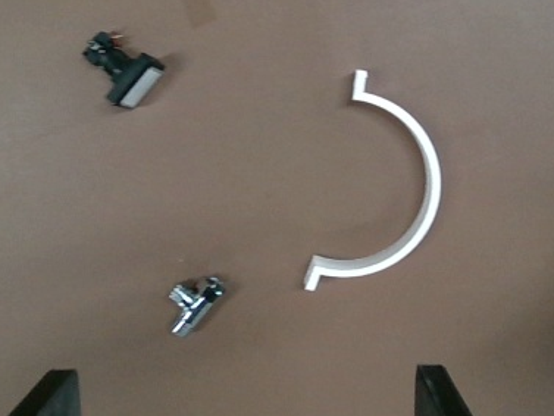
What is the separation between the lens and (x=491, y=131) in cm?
48.6

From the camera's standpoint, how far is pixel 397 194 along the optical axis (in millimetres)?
499

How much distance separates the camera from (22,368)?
54.6 centimetres

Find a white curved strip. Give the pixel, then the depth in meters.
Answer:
(432, 188), 0.479 meters

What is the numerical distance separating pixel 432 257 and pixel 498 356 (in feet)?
0.367

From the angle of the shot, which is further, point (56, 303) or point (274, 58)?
point (56, 303)

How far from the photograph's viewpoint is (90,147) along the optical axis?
503mm

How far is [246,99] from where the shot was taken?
0.489 metres

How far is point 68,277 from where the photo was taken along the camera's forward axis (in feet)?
1.730

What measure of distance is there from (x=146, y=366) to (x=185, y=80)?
26.6 centimetres

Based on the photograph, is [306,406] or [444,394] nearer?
[444,394]

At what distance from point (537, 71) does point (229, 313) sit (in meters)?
0.344

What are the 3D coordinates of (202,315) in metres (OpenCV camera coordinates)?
(-0.066, 0.094, 0.513)

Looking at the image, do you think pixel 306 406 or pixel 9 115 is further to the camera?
pixel 306 406

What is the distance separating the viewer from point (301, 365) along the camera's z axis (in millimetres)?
534

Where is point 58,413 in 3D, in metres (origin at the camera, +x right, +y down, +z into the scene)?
(-0.053, 0.050, 0.142)

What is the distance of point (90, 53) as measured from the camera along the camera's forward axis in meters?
0.475

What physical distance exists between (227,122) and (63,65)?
151 mm
